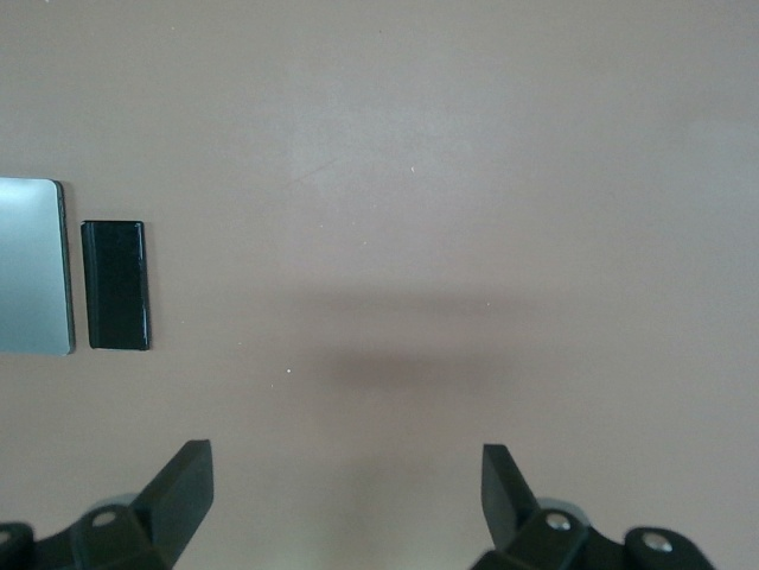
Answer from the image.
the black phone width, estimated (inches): 3.0
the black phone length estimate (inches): 6.1
